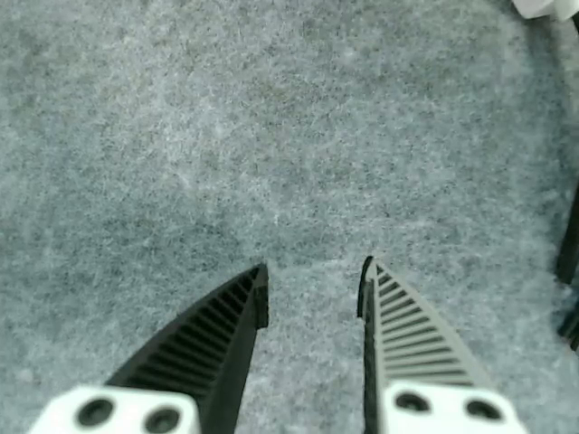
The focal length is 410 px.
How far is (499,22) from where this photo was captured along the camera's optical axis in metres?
0.15

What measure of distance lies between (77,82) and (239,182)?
0.242 feet

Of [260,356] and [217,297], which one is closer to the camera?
[217,297]

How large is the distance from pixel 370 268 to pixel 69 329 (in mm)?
109

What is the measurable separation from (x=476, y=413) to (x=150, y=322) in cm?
11.0

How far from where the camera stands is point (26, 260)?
0.15 meters

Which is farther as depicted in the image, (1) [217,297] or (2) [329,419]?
(2) [329,419]

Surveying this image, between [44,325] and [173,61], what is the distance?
108mm

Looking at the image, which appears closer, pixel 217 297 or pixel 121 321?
pixel 217 297

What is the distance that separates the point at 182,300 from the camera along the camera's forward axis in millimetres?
146

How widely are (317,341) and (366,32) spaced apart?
0.12 meters

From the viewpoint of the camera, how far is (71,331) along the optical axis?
0.15 meters

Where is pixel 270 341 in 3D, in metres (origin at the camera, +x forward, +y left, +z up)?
(0.144, 0.007, -0.043)

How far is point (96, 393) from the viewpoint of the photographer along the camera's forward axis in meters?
0.07

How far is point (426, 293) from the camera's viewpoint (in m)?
0.14

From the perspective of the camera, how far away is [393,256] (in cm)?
14.5

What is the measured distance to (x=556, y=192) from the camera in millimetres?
146

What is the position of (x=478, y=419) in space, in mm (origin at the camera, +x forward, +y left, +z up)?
(71, -33, -35)

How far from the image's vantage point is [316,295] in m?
0.14

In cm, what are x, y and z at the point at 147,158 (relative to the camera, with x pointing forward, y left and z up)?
(15.2, 5.2, 2.2)

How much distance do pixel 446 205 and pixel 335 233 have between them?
41 millimetres
